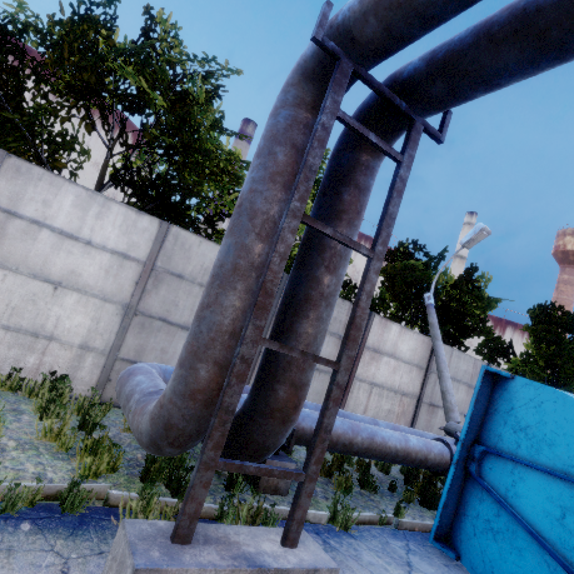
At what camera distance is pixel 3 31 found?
835 cm

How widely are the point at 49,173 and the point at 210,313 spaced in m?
5.41

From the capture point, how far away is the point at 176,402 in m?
3.60

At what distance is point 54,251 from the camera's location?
283 inches

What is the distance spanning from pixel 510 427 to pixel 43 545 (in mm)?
5764

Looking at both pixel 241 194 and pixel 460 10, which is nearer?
pixel 460 10

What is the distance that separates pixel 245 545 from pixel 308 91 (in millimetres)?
4080

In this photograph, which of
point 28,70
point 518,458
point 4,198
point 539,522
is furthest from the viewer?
point 28,70

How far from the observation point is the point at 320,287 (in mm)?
4124

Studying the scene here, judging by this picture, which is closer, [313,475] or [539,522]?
[313,475]

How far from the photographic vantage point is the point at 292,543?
3497 millimetres

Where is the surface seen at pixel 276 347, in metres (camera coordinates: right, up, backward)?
(-0.08, -0.49, -3.33)

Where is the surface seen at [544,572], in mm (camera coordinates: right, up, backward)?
(3021, -3331, -4758)

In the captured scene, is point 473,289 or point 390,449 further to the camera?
point 473,289

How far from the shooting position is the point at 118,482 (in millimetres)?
4957

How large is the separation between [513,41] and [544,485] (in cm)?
507

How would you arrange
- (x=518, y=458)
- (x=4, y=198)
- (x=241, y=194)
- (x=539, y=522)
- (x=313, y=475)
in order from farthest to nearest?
(x=4, y=198) > (x=518, y=458) > (x=539, y=522) > (x=241, y=194) > (x=313, y=475)

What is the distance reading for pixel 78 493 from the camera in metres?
4.09

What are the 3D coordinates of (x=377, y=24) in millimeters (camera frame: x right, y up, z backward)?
(720, 2099, -3127)

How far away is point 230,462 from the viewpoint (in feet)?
10.5

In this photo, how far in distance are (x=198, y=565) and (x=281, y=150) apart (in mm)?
3457

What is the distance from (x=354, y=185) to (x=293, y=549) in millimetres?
3494

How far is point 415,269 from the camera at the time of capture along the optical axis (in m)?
17.4
